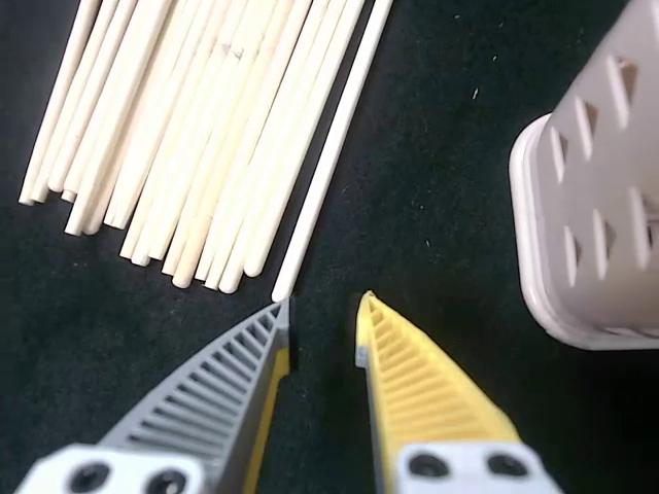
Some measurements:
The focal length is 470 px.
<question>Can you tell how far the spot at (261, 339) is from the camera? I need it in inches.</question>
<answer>4.6 in</answer>
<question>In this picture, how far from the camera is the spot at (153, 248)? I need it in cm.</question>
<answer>15.6 cm</answer>
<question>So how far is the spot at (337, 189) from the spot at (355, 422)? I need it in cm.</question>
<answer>7.3 cm</answer>
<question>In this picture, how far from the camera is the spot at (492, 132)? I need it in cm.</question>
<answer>15.2 cm</answer>
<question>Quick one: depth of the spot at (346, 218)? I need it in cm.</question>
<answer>15.2 cm</answer>
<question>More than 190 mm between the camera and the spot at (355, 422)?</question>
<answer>no</answer>
